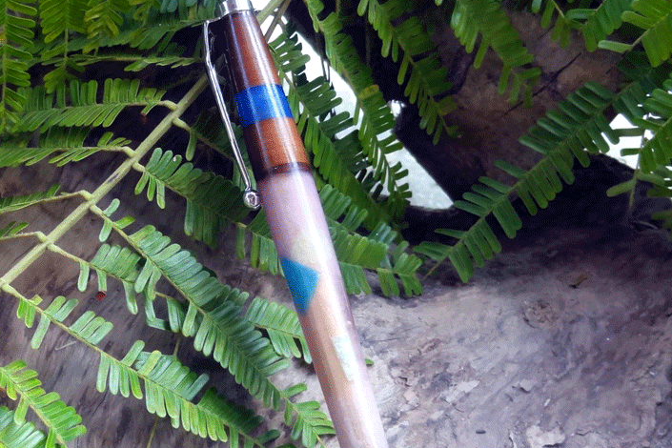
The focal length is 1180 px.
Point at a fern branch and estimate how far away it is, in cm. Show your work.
Position in the image: (532, 184)
Edge pixels: (433, 270), (610, 92)
Span in pixels = √((610 − 433)² + (270 − 92)²) = 251 px
Real span ≈ 5.7 cm
Depth = focal length × real span ÷ span in pixels = 1180 × 5.7 ÷ 251 = 26.8 cm
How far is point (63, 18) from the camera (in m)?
0.239
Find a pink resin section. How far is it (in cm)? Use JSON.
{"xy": [324, 311], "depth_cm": 23.4}
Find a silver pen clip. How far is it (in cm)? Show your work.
Position in the image: (227, 122)
Edge pixels: (202, 25), (254, 208)
Span in pixels = √((254 − 202)² + (208 − 25)²) = 190 px
Real span ≈ 4.0 cm
Depth = focal length × real span ÷ span in pixels = 1180 × 4.0 ÷ 190 = 24.8 cm
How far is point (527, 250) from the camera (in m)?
0.295
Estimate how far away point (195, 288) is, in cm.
23.8
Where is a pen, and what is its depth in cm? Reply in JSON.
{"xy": [314, 287], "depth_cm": 23.4}
